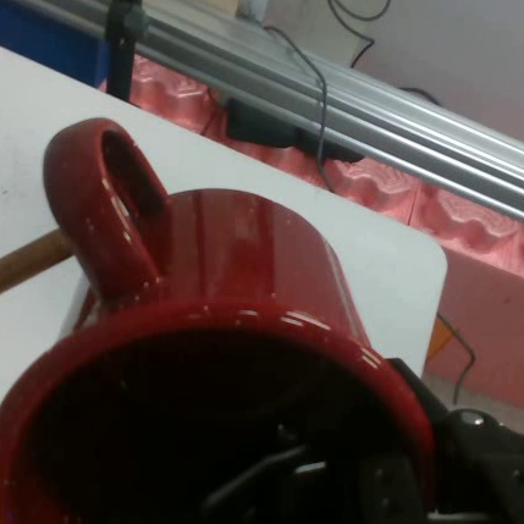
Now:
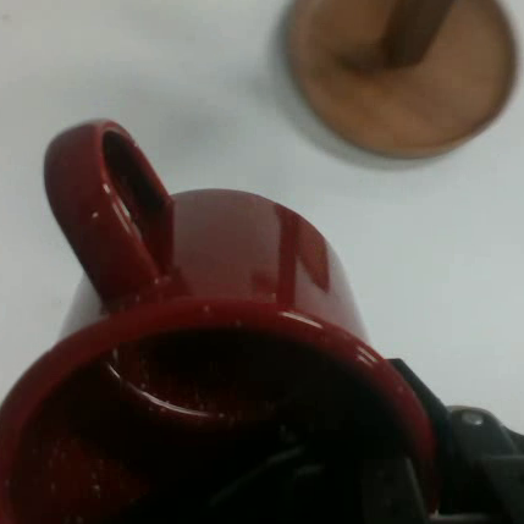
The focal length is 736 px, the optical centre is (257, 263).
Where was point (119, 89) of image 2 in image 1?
out of view
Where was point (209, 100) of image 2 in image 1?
out of view
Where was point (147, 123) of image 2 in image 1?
out of view
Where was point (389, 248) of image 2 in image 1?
out of view
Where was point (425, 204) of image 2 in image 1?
out of view
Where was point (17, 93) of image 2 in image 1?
out of view
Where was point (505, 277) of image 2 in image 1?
out of view
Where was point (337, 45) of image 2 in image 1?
out of view
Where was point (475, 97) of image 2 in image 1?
out of view
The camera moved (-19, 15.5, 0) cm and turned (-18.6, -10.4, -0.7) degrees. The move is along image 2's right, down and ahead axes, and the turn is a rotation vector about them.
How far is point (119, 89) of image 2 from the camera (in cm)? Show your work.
In image 1: out of view, so can't triangulate
Estimated depth: about 46.6 cm
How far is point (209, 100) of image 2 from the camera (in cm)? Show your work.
In image 1: out of view, so can't triangulate
Estimated depth: about 47.1 cm
